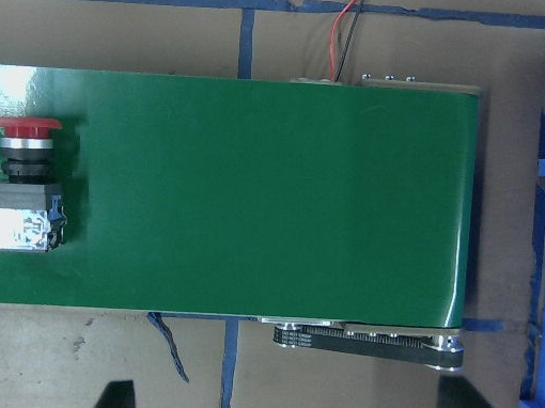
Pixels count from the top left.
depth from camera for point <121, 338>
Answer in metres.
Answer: Roughly 0.382 m
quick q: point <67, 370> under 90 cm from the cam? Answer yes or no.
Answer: Yes
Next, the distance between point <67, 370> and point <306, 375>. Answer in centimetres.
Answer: Roughly 18.7 cm
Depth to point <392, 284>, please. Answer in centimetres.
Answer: Roughly 32.3 cm
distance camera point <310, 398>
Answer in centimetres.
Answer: Roughly 39.4 cm
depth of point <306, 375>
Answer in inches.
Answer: Roughly 15.5 in
